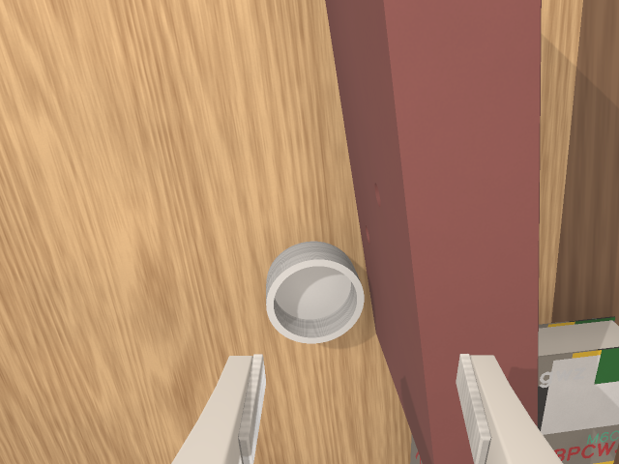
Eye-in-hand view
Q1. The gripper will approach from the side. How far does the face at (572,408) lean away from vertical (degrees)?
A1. about 90 deg

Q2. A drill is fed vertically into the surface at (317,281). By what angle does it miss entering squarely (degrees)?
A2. about 0 deg

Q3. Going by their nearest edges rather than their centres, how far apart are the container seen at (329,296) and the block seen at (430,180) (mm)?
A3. about 5mm

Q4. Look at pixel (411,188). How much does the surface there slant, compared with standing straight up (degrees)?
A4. about 90 deg

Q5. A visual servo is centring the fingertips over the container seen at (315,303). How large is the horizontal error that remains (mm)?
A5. about 53mm

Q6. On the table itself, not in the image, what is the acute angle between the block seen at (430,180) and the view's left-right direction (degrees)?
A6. about 80 deg

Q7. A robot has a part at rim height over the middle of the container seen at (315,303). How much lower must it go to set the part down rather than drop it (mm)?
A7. about 16mm

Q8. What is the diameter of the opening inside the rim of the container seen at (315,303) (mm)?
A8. about 40mm

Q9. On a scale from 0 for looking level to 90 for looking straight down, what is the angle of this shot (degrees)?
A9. about 64 deg

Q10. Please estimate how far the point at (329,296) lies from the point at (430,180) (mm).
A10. about 148mm

